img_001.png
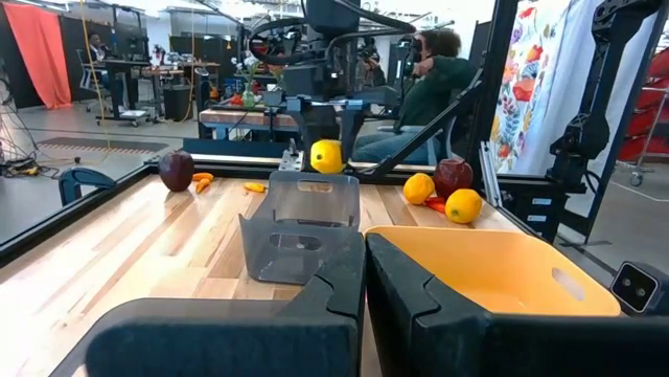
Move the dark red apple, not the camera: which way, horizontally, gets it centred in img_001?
Left.
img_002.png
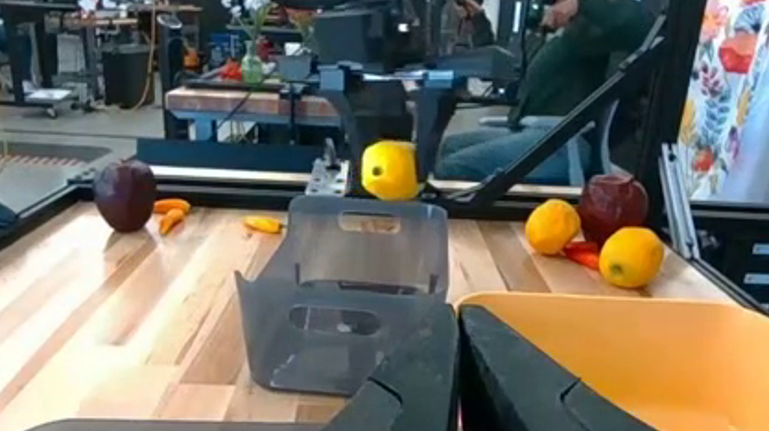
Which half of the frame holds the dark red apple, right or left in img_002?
Right.
